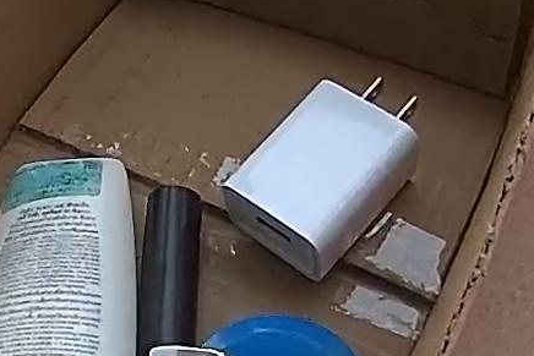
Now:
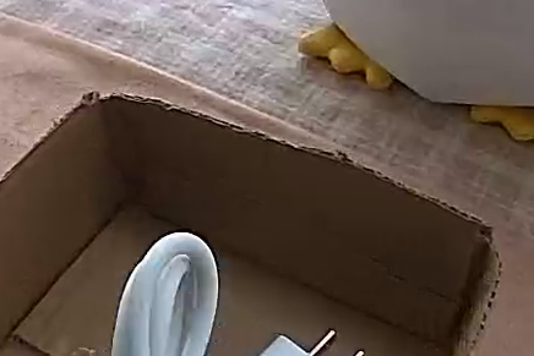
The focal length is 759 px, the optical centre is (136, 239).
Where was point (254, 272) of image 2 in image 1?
[283, 35]
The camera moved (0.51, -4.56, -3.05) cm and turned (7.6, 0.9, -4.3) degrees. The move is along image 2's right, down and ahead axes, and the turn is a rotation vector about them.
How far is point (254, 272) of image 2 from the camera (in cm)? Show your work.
In image 1: (283, 35)
Lens distortion: too large to triangulate
Depth ~ 29.7 cm
